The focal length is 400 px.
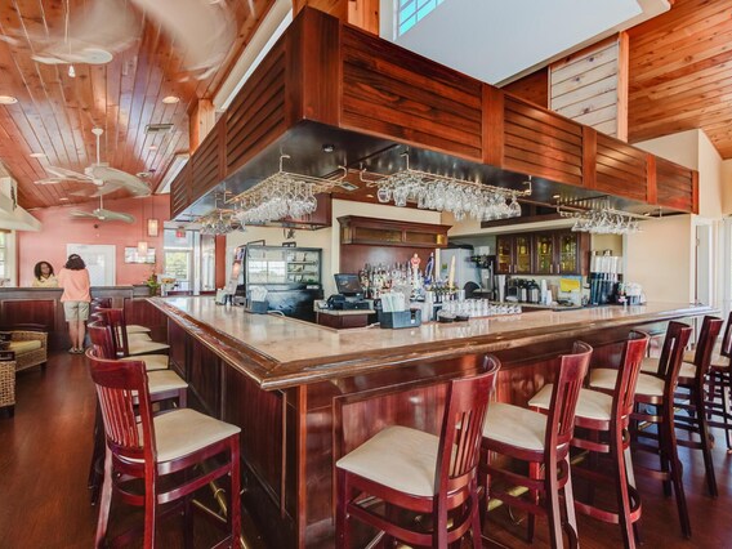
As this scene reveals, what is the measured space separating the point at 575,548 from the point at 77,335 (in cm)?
757

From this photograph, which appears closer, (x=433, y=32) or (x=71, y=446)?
(x=71, y=446)

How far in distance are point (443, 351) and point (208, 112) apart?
4135 millimetres

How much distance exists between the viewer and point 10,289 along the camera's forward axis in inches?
257

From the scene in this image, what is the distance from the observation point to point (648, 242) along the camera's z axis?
5.10 metres

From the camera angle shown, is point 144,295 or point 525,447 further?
point 144,295

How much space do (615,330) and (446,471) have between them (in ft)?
8.41

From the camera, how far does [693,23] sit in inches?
141

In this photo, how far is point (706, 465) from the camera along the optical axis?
2.64 m

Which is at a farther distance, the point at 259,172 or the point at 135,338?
the point at 135,338

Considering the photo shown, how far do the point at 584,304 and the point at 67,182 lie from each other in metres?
8.81

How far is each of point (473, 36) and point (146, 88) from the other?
315 centimetres

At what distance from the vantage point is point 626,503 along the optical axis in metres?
1.91

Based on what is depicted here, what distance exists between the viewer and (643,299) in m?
4.26

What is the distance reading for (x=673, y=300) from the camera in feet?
15.7

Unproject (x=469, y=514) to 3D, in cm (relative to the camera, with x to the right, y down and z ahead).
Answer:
(39, 90, 154)

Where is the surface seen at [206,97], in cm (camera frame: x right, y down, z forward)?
(-182, -202, 454)

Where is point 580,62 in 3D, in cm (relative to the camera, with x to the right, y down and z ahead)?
(218, -216, 421)

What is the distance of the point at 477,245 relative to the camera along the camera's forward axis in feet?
26.2

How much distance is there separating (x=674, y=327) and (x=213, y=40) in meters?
4.02

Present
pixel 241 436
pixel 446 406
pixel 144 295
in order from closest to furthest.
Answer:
1. pixel 446 406
2. pixel 241 436
3. pixel 144 295

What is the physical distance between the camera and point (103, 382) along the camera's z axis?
1459mm

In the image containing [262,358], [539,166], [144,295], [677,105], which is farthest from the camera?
[144,295]
